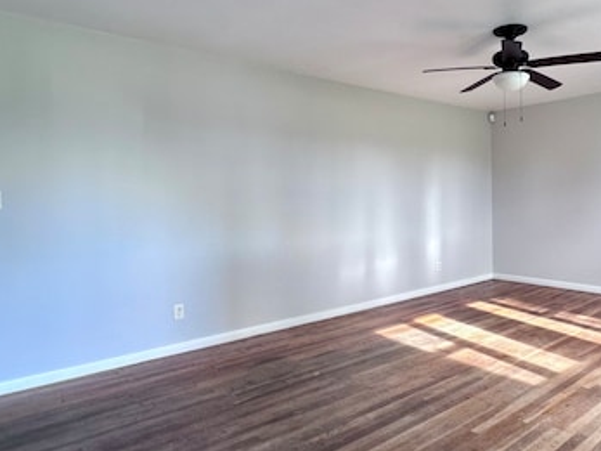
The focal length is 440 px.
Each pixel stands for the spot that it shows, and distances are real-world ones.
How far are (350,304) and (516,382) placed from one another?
231 centimetres

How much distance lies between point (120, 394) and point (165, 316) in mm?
770

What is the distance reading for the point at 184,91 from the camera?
3.92m

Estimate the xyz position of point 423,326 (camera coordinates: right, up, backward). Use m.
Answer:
(1.24, -0.99, -4.17)

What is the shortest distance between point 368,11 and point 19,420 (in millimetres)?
3273

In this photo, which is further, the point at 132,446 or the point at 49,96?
the point at 49,96

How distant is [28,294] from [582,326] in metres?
4.49

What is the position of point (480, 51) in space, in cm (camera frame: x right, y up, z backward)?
(155, 150, -343)

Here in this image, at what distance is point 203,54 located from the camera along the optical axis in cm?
397

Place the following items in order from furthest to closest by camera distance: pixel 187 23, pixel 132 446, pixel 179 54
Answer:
pixel 179 54 > pixel 187 23 > pixel 132 446

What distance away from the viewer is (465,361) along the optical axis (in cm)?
322

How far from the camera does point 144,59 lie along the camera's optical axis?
377 centimetres

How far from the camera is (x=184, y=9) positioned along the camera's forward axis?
3039mm

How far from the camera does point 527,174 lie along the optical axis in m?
5.51

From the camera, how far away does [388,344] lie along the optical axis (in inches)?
149

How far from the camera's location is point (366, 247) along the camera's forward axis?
16.3ft

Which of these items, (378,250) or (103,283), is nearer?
(103,283)

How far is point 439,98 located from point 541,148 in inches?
63.4

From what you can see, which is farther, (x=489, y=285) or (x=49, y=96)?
(x=489, y=285)

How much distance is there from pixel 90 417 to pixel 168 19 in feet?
8.49

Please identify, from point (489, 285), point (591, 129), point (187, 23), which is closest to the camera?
point (187, 23)

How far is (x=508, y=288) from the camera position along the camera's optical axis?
541 centimetres

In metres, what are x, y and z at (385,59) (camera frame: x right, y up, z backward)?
(0.79, 1.50, -3.80)
